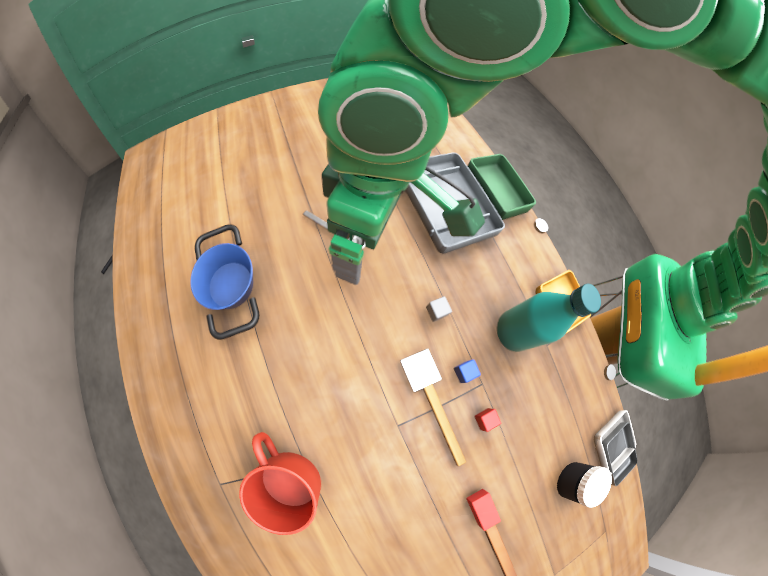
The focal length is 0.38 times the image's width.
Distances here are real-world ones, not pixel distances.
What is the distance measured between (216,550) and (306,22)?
166.7cm

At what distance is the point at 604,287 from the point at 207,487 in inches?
78.50

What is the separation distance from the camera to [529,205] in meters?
0.490

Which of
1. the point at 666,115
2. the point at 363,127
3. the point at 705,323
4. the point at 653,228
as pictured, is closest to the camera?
the point at 363,127

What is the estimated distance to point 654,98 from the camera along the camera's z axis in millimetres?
1145

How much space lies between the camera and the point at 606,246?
1.566 metres

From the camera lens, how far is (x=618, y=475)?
36.6cm

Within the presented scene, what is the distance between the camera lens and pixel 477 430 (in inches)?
15.20

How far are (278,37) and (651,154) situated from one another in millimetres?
2501

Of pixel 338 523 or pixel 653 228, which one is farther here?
pixel 653 228

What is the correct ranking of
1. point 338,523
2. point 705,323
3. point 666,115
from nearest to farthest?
point 338,523 < point 705,323 < point 666,115

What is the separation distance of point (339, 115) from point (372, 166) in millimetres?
53

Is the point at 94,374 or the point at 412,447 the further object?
the point at 94,374

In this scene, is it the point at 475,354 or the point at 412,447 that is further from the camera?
the point at 475,354

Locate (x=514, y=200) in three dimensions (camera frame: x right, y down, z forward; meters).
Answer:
(0.258, -0.173, 0.528)

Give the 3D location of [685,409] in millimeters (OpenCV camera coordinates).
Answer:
(2279, 918, 1252)

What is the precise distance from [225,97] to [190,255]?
1152mm

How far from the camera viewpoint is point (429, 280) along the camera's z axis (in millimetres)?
454

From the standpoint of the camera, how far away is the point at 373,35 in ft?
0.318

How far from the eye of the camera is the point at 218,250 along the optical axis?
0.392 metres

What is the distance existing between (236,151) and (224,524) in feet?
2.170

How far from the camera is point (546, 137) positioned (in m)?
1.845

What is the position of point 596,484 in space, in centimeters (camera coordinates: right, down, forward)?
(32.9, 30.4, 30.1)
